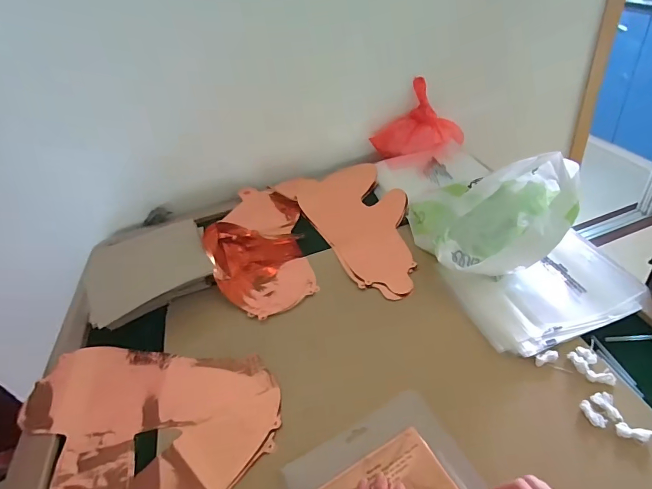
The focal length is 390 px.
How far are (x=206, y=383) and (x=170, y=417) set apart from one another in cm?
6.0

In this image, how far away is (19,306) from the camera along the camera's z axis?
116.2cm

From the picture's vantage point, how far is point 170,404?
58.1cm

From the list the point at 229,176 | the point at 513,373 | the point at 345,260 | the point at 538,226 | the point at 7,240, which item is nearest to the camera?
the point at 513,373

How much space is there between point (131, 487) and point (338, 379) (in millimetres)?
414

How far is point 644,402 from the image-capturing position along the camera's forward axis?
0.44m

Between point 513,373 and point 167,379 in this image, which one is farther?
point 167,379

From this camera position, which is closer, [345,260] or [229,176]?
[345,260]

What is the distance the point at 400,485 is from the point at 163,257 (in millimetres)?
575

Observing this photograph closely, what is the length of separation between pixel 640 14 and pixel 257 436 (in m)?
2.57

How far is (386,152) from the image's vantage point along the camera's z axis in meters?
0.98

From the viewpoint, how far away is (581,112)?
1.19 m

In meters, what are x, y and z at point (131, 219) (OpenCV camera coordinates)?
(-0.448, -0.058, 0.952)

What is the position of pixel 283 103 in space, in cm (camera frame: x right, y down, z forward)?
(-9.2, -32.1, 89.2)

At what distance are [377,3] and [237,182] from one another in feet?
1.72

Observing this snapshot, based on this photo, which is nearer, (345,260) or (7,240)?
(345,260)

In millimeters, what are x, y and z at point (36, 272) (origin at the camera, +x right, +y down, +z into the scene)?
(-814, 78, 1188)

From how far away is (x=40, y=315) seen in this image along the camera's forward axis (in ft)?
3.95

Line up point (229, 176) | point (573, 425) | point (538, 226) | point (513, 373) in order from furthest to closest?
point (229, 176) > point (538, 226) > point (513, 373) > point (573, 425)

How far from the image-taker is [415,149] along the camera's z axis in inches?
37.82

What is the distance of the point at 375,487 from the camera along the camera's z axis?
43.1cm

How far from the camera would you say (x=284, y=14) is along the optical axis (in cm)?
82.8

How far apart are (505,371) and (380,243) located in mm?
332
